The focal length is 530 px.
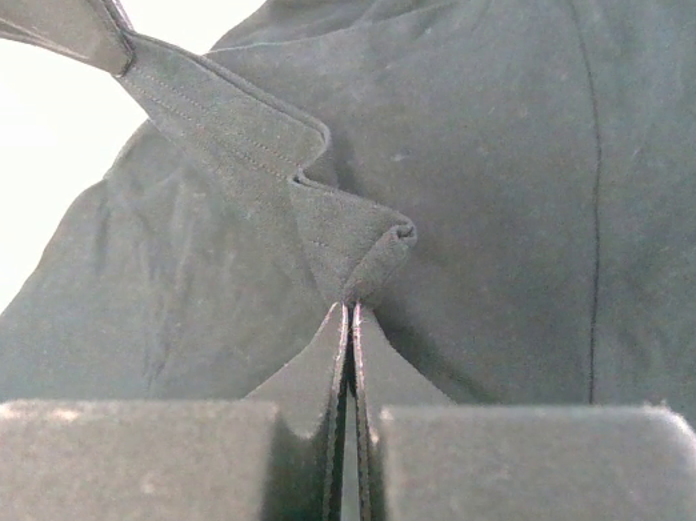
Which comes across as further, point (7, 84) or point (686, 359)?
point (7, 84)

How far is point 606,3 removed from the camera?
224 millimetres

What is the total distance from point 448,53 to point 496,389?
0.16 metres

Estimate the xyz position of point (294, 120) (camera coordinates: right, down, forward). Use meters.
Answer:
(-0.019, -0.049, 0.182)

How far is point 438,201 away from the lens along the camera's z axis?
247 mm

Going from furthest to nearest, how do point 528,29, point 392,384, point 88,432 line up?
point 528,29 > point 392,384 > point 88,432

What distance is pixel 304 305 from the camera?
0.27 meters

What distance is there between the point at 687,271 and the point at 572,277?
4.2cm

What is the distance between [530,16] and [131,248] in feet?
0.84

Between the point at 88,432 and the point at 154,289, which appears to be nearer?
the point at 88,432

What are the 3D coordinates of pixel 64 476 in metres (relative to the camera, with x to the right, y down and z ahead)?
(-0.017, 0.013, 0.032)

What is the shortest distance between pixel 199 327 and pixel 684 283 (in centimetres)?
23.8

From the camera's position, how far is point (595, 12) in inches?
8.87

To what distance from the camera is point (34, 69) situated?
382mm

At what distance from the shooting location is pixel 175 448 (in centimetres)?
3.3

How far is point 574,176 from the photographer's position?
0.22m

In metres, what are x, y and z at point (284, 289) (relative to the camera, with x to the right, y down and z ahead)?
(-0.033, 0.015, 0.277)

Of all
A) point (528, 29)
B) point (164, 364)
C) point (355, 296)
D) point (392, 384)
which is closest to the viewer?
point (392, 384)

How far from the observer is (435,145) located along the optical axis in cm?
24.9

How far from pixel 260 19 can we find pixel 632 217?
22.6 cm

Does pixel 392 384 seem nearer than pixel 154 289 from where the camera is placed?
Yes

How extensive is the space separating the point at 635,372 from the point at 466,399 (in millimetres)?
69

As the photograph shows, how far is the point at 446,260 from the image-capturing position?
0.24 meters
